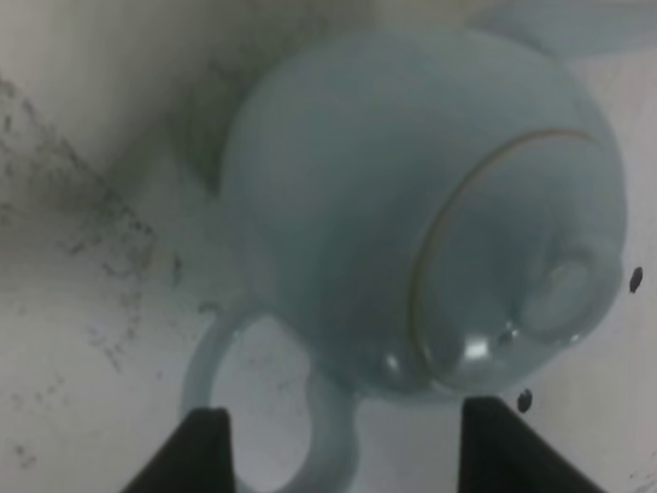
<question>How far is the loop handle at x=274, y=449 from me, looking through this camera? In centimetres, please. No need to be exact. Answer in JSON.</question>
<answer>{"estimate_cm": 21}</answer>
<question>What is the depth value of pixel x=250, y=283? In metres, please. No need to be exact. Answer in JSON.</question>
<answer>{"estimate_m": 0.18}</answer>
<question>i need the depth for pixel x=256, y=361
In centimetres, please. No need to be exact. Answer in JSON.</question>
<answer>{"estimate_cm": 20}</answer>
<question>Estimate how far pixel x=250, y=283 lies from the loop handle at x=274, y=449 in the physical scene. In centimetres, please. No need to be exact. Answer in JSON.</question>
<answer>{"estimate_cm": 6}</answer>
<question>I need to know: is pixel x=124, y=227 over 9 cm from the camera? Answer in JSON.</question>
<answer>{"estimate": true}</answer>
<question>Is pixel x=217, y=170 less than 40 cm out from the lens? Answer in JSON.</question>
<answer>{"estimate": true}</answer>
